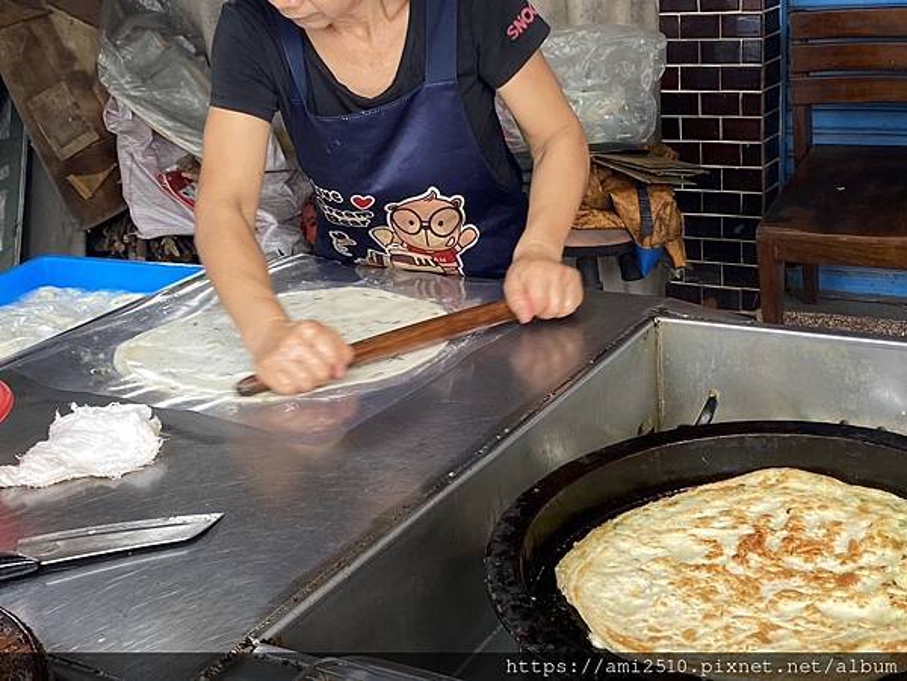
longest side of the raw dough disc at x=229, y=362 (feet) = 1.2
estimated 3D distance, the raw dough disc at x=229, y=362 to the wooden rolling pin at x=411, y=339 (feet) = 0.7
